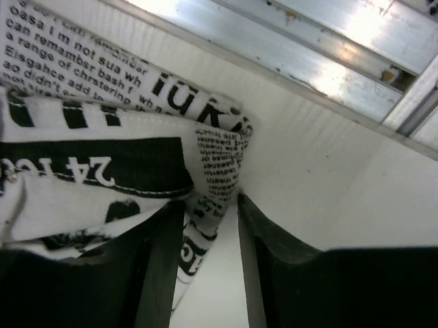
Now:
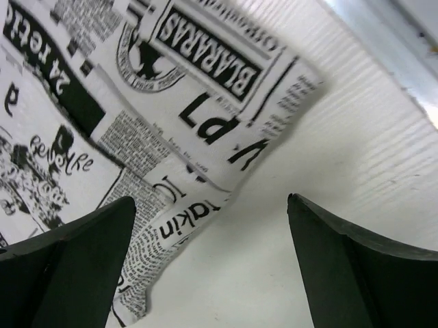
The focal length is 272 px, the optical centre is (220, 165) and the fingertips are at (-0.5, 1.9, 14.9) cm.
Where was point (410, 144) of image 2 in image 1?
[307, 130]
